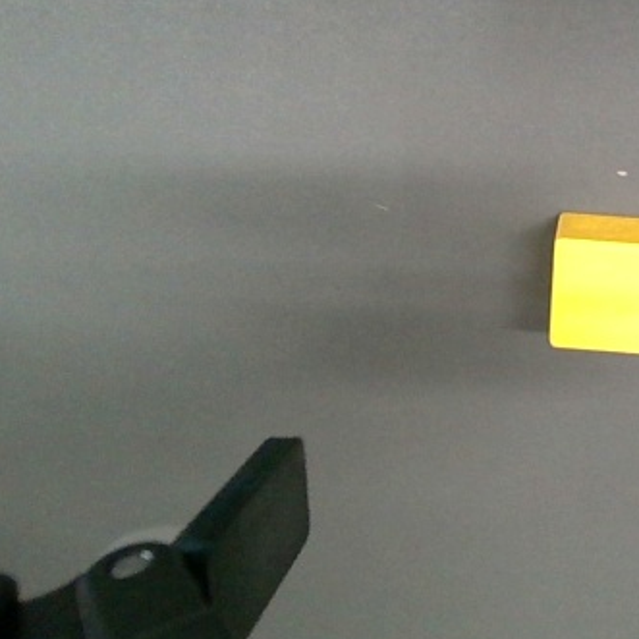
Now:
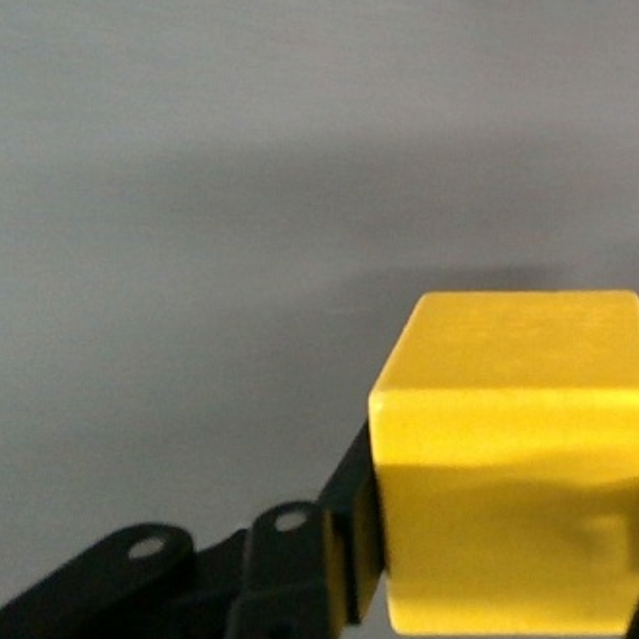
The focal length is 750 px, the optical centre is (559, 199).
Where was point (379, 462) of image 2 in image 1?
moved
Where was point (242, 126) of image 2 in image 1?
[317, 69]
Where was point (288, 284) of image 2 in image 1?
[326, 181]
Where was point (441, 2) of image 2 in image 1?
[463, 11]
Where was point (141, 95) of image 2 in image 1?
[255, 37]
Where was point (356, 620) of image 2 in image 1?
on the gripper
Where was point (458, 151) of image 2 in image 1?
[458, 110]
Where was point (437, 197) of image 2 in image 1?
[438, 138]
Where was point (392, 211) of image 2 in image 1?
[407, 143]
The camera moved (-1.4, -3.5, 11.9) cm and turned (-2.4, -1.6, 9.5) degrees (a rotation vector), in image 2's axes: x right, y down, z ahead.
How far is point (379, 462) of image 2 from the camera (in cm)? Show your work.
Match in image 1: it moved, so can't triangulate
Depth ~ 12.7 cm
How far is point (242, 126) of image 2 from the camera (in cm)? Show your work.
Match in image 1: (317, 69)
Lens distortion: small
Without the rotation = (317, 69) rotated by (2.4, 1.6, -9.5) degrees = (318, 78)
Disparity in x = 318 - 242 = 76 px
Pixels from centre = 318 - 559 = -241 px
Depth = (focal length * move right - pixels from centre * move ahead) / disparity = (750 * (-1.4) - (-241) * 11.9) / 76 = (-1050 - (-2867.9)) / 76 = 1817.9 / 76 = 23.9 cm
